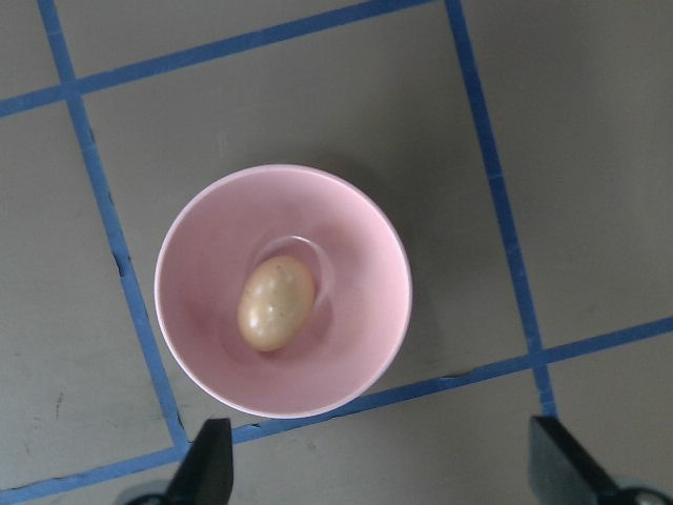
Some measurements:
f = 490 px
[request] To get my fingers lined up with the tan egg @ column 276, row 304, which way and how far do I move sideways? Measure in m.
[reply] It comes to 0.049 meters to the left.
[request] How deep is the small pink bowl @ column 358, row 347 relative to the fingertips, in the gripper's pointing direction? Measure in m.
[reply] Looks like 0.123 meters.
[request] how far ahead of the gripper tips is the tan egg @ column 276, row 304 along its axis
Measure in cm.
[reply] About 11.9 centimeters, forward only.
